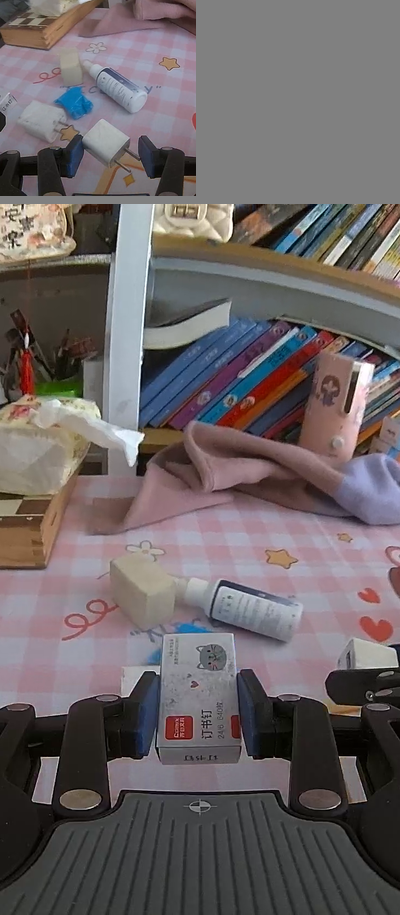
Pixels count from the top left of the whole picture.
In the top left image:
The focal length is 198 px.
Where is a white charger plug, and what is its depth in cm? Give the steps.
Location: (105, 143)
Opposite edges: (101, 162), (122, 132)
Span in pixels = sqrt((122 - 101)^2 + (162 - 132)^2) = 37 px
True span: about 2.6 cm
Distance from the camera = focal length * true span / span in pixels = 198 * 2.6 / 37 = 13.9 cm
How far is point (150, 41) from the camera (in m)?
0.38
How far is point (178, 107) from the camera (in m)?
0.27
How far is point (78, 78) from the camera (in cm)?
30.2
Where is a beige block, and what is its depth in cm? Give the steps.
Location: (70, 70)
Opposite edges: (60, 68), (82, 65)
Span in pixels = sqrt((82 - 60)^2 + (68 - 65)^2) = 22 px
True span: about 3.3 cm
Distance from the camera = focal length * true span / span in pixels = 198 * 3.3 / 22 = 29.7 cm
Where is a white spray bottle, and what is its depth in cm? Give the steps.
Location: (119, 89)
Opposite edges: (106, 93), (120, 74)
Span in pixels = sqrt((120 - 106)^2 + (93 - 74)^2) = 24 px
True span: about 3.2 cm
Distance from the camera = focal length * true span / span in pixels = 198 * 3.2 / 24 = 26.4 cm
